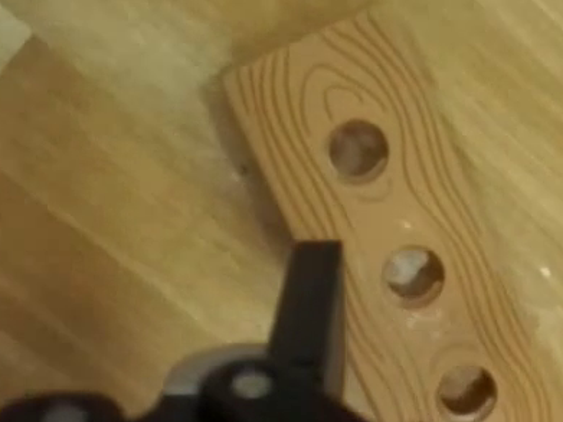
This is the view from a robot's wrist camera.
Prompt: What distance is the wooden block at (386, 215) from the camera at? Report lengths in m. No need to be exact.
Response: About 0.22 metres

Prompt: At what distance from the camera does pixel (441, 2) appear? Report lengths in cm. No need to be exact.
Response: About 22 centimetres

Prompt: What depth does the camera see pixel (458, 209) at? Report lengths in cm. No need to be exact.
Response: About 22 centimetres

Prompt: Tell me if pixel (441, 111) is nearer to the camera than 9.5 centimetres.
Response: No

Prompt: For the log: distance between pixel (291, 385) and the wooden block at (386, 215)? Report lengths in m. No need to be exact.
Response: About 0.11 metres

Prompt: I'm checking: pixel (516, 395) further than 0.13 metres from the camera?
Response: Yes

